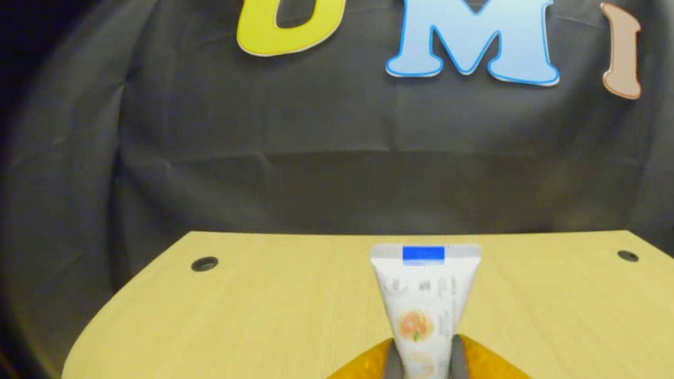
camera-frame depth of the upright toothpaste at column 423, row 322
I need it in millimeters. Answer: approx. 101mm
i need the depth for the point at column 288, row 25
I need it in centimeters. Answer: approx. 59.4cm
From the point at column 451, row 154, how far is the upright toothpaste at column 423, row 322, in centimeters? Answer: approx. 56.7cm
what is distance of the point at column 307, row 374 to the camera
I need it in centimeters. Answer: approx. 24.4cm
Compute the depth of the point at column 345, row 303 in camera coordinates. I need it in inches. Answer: approx. 14.8in
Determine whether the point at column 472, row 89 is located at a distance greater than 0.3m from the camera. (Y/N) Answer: Y
